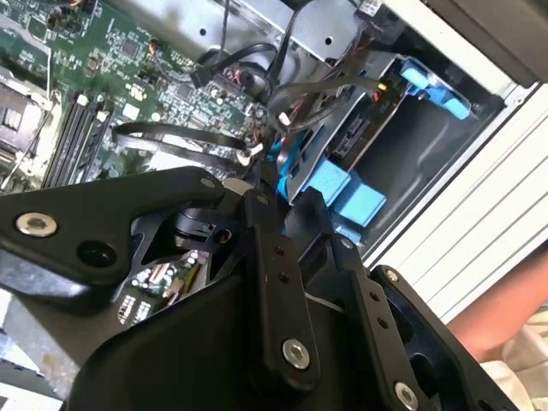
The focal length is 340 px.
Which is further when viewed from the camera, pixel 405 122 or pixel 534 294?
pixel 534 294

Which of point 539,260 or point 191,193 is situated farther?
point 539,260

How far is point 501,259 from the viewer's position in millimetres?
443

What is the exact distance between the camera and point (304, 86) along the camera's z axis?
168 millimetres

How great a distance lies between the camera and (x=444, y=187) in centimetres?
21.1

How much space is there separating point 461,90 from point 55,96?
1.128ft

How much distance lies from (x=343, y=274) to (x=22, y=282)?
7.8cm

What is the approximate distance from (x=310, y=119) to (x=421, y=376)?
0.16m

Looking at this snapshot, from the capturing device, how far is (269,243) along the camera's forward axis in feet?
0.30

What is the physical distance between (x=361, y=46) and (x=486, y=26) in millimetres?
86

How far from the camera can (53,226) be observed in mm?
66

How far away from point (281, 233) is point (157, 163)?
28.0 cm

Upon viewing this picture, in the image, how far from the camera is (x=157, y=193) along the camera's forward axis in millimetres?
90

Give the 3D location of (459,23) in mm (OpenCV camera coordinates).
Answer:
(94, -91, 169)

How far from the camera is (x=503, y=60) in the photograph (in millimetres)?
177

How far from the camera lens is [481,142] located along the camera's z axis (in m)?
0.20

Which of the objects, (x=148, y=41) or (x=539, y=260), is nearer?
(x=148, y=41)

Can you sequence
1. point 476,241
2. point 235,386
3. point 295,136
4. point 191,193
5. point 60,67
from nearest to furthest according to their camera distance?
point 235,386
point 191,193
point 295,136
point 60,67
point 476,241

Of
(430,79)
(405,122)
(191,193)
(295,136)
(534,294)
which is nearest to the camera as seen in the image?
(191,193)

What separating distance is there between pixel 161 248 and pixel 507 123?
7.96 inches

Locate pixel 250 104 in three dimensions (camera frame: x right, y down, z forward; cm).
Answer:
(-2.2, -9.7, 32.9)

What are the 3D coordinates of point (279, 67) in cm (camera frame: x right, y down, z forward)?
(0.5, -10.1, 24.7)

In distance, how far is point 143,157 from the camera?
35.0 centimetres
